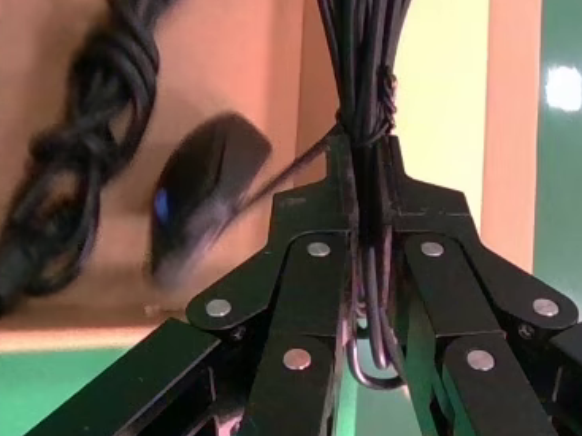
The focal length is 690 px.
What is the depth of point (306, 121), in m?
0.40
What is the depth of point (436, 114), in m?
0.46
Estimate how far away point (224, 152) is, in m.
0.34
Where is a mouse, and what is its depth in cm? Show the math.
Position in the image: (222, 152)
Edges: (149, 268), (246, 121)
Size in pixels = √((246 − 149)² + (268 − 121)²) = 176 px
Actual size ≈ 8.7 cm
Distance from the camera = focal length × actual size ÷ size in pixels = 690 × 8.7 ÷ 176 = 34.1 cm
